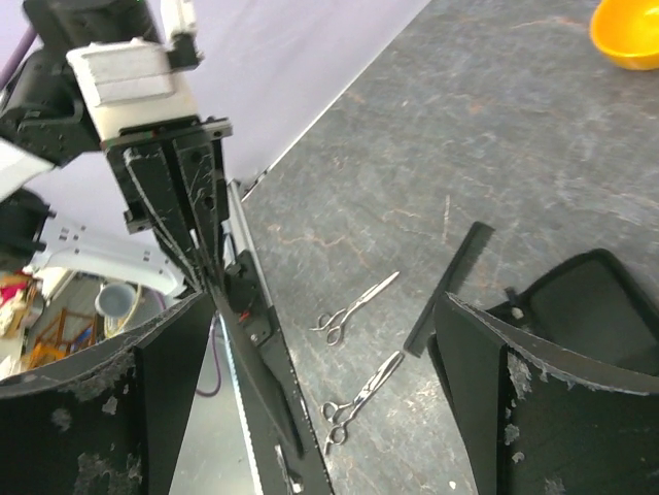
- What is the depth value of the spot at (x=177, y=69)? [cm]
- 20.7 cm
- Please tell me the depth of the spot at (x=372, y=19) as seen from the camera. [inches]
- 30.0 in
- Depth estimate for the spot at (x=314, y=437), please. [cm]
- 54.7 cm
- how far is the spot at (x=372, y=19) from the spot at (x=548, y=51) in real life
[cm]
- 36.5 cm
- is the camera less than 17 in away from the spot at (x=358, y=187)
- no
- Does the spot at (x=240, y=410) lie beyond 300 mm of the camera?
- yes
